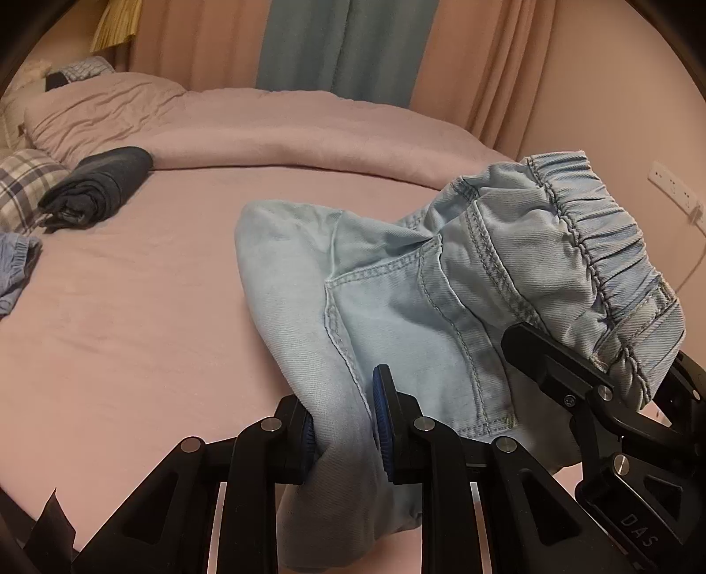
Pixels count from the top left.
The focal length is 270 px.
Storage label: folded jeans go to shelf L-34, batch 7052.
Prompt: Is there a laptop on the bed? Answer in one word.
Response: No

Prompt: Can you estimate how far the rolled pink duvet located at column 309, row 132 is from pixel column 396, row 489?
Response: 0.505 m

Prompt: Let me know the depth of the rolled pink duvet located at column 309, row 132.
Response: 0.413 m

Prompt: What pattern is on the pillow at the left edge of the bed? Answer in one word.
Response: Plaid

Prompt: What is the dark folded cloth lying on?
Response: The pink bed sheet

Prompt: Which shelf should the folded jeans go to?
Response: The folded jeans should go to shelf L-34.

